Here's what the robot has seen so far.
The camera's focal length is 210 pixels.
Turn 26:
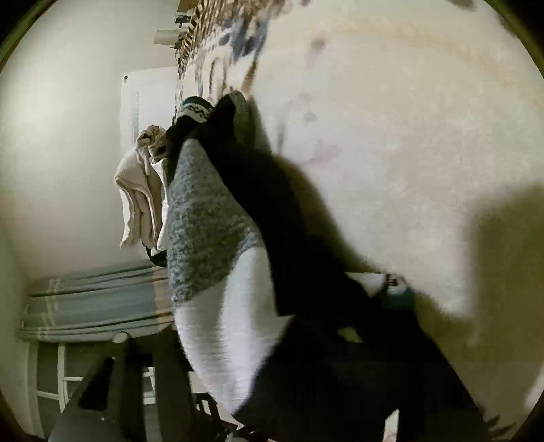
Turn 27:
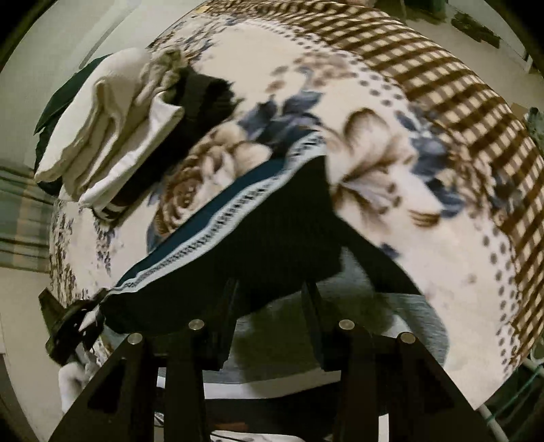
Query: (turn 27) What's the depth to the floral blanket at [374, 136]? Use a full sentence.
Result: Along the camera's viewing axis, the floral blanket at [374, 136] is 18.7cm out.
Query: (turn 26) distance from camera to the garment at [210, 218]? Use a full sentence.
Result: The camera is separated from the garment at [210, 218] by 7.4cm.
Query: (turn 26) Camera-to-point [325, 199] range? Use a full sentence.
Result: The depth of point [325, 199] is 9.4cm.
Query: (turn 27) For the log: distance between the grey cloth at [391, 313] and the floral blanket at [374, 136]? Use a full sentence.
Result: The grey cloth at [391, 313] and the floral blanket at [374, 136] are 17.4cm apart.
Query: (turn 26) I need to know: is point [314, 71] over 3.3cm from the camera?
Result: yes
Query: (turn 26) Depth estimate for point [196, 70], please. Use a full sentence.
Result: Along the camera's viewing axis, point [196, 70] is 28.9cm out.
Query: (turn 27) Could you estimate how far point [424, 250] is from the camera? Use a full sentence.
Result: The camera sees point [424, 250] at a depth of 15.7cm.
